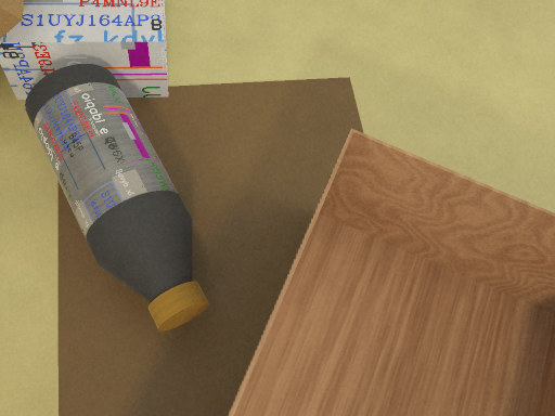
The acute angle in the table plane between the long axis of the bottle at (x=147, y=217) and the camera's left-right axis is 60°.
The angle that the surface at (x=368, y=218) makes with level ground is 90°.
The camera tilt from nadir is 26°.
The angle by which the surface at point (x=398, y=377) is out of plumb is 90°.
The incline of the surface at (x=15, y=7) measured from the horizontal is 46°.
